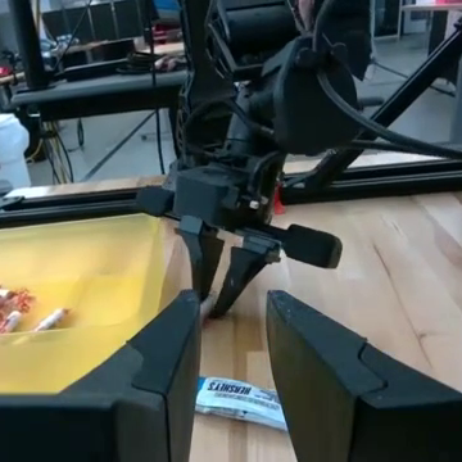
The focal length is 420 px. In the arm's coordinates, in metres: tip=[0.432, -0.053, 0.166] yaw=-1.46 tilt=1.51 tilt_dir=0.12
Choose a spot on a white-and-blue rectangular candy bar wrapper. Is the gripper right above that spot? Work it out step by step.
White-and-blue rectangular candy bar wrapper: pixel (240, 399)
Going straight down, the gripper lands: below the image
Error right in the image: about 0.003 m
Error up in the image: about 0.116 m
Image right, in the arm's axes = (cos(yaw), sin(yaw)) = (cos(-1.46), sin(-1.46)) = (0.111, -0.994)
Image up, in the arm's axes = (-sin(yaw), cos(yaw)) = (0.994, 0.111)
Move = error right * image right + error up * image up = 0.003 * (0.111, -0.994) + 0.116 * (0.994, 0.111) = (0.116, 0.010) m
Goal = tip + move = (0.432, -0.053) + (0.116, 0.010) = (0.548, -0.043) m
Length of the move = sqrt(0.116^2 + 0.010^2) = 0.116 m
Lined up (within 0.02 m)? 0.116 >= 0.02, so no
